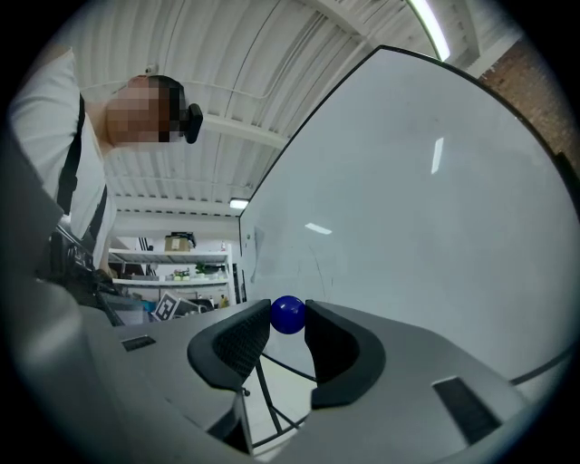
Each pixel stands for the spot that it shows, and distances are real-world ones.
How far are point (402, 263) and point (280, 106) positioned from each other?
1968 millimetres

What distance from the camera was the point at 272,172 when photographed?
25.96 inches

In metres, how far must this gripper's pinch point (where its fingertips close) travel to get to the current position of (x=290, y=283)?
0.378

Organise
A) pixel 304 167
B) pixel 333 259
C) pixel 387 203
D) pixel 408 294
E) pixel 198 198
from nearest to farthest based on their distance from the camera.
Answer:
1. pixel 408 294
2. pixel 387 203
3. pixel 333 259
4. pixel 304 167
5. pixel 198 198

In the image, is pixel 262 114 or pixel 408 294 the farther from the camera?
pixel 262 114

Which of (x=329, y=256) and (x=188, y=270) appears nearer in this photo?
(x=329, y=256)

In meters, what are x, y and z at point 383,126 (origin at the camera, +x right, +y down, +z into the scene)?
(0.224, -0.250, 0.237)

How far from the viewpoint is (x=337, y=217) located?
1.111ft

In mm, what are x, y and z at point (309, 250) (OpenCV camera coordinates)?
(60, 60, 407)

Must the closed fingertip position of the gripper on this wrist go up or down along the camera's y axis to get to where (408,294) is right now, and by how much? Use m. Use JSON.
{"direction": "down", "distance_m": 0.065}

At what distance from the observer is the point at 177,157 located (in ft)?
4.948

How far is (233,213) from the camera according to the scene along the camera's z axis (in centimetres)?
302.3

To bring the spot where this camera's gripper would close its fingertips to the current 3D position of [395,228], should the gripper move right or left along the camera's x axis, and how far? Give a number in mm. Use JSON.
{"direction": "right", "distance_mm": 214}

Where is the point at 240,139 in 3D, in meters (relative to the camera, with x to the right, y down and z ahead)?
(-0.671, -1.255, 1.590)

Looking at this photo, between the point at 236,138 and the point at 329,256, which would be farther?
the point at 236,138

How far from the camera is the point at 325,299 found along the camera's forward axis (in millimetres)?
339

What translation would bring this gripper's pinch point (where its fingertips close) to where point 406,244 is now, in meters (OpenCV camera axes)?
(0.225, -0.028, 0.101)

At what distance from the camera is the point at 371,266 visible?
259mm

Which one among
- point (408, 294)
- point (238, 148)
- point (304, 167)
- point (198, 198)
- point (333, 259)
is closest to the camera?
point (408, 294)

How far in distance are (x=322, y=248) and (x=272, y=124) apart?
1.886 metres

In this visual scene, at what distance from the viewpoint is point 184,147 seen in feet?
4.671

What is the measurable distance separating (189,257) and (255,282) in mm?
1990

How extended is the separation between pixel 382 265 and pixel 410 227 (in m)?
0.094

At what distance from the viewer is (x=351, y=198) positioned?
31.0cm

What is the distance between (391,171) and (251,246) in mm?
711

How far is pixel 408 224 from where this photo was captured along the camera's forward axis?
20.7 centimetres

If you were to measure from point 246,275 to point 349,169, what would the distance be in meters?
0.770
